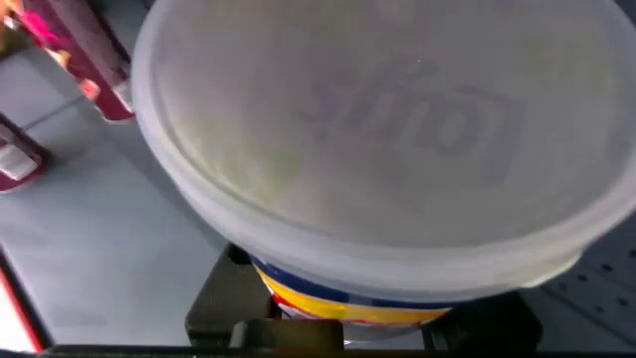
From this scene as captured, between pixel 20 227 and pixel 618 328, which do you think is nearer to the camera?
pixel 618 328

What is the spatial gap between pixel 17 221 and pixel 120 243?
114 mm

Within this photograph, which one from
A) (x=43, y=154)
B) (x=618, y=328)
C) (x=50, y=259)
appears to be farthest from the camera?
(x=43, y=154)

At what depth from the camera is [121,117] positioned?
386mm

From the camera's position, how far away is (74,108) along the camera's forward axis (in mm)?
418

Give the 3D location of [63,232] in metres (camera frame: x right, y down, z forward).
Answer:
(-0.241, 0.050, 0.309)

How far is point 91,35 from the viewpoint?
310mm

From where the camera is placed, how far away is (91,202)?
32.9cm

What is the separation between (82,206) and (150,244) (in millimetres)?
93

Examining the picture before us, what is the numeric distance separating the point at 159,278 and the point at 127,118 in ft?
0.706

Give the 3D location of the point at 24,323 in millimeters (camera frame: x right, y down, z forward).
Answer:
(-233, 115, 260)

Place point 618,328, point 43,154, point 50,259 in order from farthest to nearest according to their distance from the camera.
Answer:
point 43,154, point 50,259, point 618,328

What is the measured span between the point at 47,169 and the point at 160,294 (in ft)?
0.710

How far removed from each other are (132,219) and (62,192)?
0.093 m

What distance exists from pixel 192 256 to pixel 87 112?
0.872ft

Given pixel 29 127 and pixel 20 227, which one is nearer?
pixel 20 227

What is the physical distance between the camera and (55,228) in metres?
0.311

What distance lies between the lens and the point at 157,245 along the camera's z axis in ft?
0.973

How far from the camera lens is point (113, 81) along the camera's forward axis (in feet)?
1.139

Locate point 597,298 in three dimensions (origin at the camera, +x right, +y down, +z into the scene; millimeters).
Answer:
(202, 85, 233)

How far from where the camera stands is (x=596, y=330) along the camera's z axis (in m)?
0.237

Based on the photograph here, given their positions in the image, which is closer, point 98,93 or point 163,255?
point 163,255

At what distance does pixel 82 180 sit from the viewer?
34.6cm
